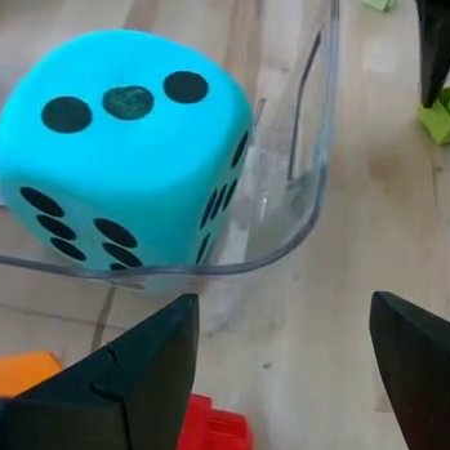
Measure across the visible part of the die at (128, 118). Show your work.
Actual size ≈ 10.2 cm
Edge pixels: (78, 264), (157, 36)
Size in pixels = √((157 - 78)² + (264 - 36)²) = 241 px
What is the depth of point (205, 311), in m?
0.202
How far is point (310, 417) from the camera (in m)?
0.187
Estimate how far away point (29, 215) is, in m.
0.161
